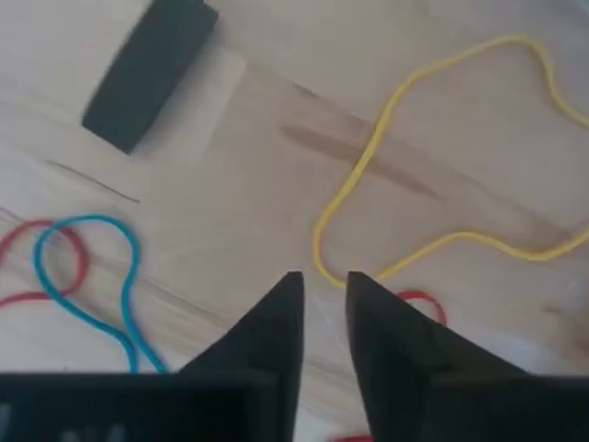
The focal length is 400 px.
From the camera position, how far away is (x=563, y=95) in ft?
0.484

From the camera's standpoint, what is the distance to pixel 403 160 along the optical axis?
0.152 metres

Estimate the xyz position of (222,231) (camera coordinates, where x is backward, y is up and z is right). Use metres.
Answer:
(-0.157, -0.004, -0.028)

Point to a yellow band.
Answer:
(488,146)

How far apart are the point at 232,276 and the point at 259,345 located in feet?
0.328

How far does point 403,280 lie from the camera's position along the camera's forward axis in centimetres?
16.2

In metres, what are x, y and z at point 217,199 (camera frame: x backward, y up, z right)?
(-0.154, 0.008, -0.029)

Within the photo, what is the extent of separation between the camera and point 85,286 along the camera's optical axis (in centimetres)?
16.0

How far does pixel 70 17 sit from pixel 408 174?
0.441ft

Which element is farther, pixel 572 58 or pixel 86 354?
pixel 86 354

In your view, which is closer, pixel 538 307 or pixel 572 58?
pixel 572 58

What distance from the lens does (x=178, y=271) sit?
16.0 centimetres

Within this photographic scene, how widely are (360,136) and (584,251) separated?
10.3 centimetres

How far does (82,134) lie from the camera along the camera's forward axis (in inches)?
5.82

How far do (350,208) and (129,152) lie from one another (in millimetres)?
82

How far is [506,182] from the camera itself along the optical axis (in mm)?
154

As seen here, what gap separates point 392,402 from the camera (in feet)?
0.232
